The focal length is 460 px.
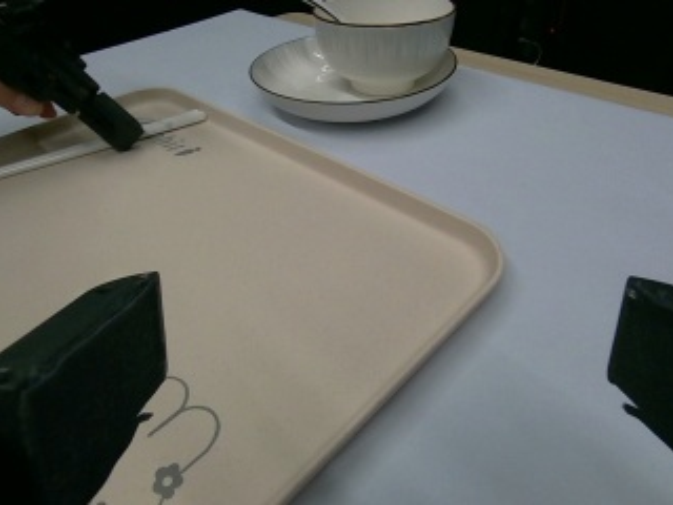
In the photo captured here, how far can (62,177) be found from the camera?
0.339 m

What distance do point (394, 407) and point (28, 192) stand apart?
302 mm

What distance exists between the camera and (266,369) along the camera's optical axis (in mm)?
203

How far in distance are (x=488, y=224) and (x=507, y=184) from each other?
0.044m

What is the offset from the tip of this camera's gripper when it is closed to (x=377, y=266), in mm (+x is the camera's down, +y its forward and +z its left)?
(1, 132, -12)

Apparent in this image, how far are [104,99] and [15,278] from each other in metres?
0.149

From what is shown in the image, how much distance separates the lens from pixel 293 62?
425mm

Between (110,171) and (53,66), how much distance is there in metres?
0.077

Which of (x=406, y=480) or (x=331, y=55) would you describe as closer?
(x=406, y=480)

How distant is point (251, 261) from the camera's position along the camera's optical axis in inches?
10.00

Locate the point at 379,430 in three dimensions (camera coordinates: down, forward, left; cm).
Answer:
(7.0, 18.0, -1.7)

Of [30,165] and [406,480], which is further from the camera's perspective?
[30,165]

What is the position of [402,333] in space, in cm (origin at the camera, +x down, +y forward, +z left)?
(3.7, 21.1, -3.1)

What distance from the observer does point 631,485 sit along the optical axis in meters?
0.157

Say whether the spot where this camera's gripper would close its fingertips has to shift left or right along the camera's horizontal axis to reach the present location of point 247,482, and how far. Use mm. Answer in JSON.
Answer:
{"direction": "left", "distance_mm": 43}

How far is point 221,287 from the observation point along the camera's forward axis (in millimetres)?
242

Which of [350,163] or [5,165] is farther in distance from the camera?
[5,165]

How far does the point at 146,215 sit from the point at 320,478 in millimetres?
203

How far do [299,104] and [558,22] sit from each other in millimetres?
988

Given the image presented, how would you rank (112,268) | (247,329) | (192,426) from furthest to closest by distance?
(112,268), (247,329), (192,426)

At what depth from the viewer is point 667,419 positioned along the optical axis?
0.260 ft

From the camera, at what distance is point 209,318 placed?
0.744 feet

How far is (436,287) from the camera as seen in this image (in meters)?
0.230

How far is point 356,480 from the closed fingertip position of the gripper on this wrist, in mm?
94

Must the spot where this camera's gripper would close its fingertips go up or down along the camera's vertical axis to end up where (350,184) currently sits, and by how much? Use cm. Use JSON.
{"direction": "up", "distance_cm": 5.1}

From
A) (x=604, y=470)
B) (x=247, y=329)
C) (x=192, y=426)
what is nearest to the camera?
(x=604, y=470)

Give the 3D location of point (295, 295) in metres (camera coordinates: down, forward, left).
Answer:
(0.022, 0.233, 0.021)
